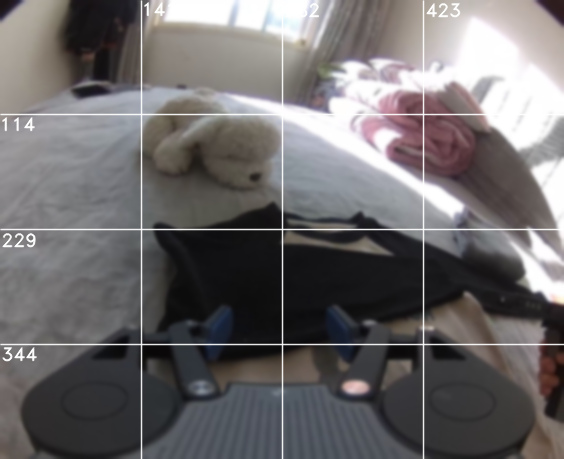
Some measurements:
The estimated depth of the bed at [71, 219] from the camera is 9.6 inches.
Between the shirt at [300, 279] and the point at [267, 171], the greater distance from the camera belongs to the point at [267, 171].
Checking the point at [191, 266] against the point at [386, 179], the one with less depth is the point at [191, 266].
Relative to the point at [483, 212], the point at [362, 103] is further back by 11.9 inches.
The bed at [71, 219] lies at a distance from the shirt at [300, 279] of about 10.9 inches.
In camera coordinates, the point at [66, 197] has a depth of 10.6 inches.
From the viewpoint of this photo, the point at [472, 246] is 16.3 inches away.
